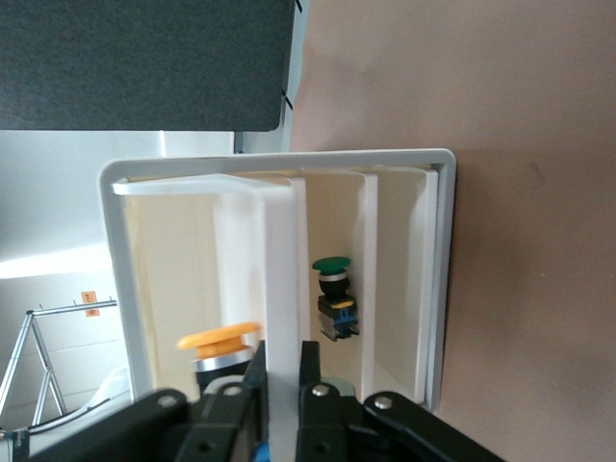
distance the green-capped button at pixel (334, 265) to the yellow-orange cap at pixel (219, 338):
17 centimetres.
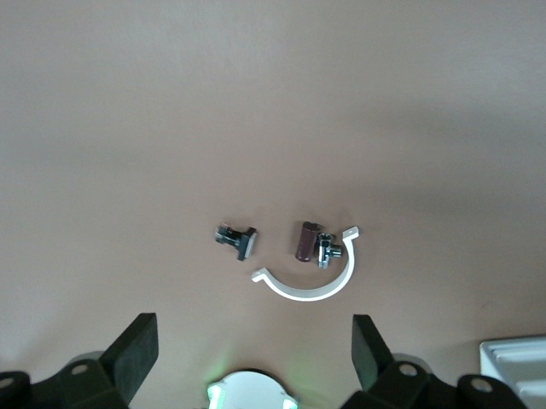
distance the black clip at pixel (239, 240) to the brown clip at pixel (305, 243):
11 centimetres.
